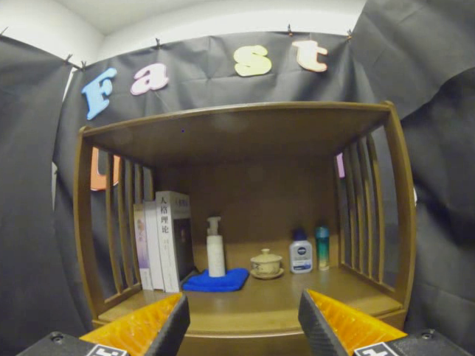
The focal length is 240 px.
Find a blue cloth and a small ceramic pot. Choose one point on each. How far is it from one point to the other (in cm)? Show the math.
Blue cloth: at (200, 283), depth ~ 54.6 cm
Small ceramic pot: at (266, 262), depth ~ 59.9 cm
Offset in the image plane ~ 17.1 cm
Depth offset = 59.9 - 54.6 = 5.3 cm
Total distance = sqrt(offset in the image plane**2 + depth offset**2) = sqrt(17.1**2 + 5.3**2) = 17.9 cm
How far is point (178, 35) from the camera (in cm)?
119.8
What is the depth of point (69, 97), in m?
1.06
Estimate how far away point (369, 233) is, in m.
0.46
